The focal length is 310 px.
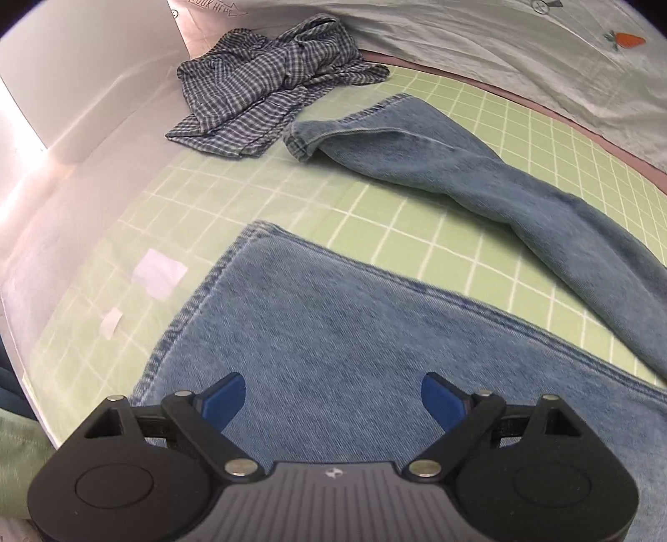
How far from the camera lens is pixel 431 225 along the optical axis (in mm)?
262

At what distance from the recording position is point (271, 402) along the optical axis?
0.20m

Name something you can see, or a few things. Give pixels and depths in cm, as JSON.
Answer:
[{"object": "crumpled blue checked shirt", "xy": [270, 84], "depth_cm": 35.1}, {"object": "green checked sheet", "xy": [292, 200], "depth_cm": 28.4}]

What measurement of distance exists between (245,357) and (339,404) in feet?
0.24

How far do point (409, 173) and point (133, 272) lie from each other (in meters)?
0.28

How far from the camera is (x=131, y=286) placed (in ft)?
0.83

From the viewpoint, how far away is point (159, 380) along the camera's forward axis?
0.692 ft

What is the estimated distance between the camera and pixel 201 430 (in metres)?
0.07

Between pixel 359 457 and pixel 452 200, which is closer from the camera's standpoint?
pixel 359 457

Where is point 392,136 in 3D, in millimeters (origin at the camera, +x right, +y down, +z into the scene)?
(55, -162, 272)

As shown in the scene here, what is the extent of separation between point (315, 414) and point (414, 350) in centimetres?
8.0

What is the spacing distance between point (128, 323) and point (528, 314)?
0.34 m

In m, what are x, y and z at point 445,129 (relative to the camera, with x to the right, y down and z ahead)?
(0.122, -0.193, 0.294)

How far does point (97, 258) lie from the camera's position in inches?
10.88

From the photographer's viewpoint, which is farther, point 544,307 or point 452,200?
point 452,200

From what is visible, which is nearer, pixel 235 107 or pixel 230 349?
pixel 230 349

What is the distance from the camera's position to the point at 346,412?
0.646 feet

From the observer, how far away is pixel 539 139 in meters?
0.32
